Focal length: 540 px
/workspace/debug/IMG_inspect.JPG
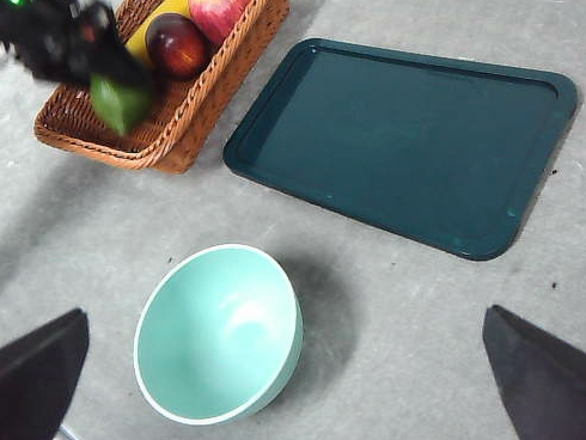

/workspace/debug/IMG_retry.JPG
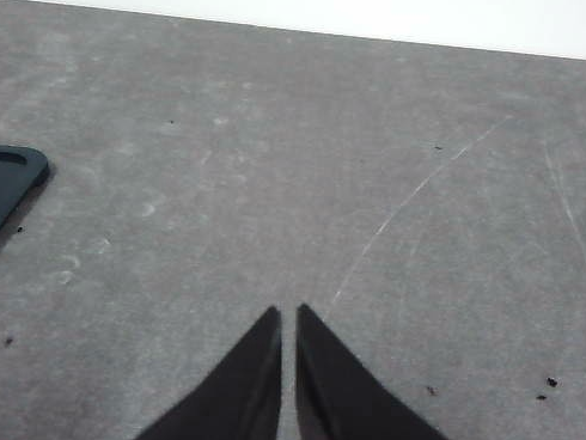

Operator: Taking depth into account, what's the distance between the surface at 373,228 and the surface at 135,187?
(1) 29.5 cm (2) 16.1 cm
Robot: (2) 16.1 cm
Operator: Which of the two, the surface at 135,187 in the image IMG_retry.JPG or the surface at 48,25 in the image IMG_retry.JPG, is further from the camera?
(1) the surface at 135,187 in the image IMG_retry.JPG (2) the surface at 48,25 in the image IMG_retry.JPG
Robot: (2) the surface at 48,25 in the image IMG_retry.JPG
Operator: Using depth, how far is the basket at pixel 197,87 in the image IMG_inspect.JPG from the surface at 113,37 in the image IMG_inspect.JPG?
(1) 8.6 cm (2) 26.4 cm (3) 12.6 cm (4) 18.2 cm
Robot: (1) 8.6 cm
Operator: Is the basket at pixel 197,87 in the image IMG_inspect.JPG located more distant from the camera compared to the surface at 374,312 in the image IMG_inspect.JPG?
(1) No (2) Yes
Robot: (2) Yes
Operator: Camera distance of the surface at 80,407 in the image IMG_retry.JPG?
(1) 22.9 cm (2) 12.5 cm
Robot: (1) 22.9 cm
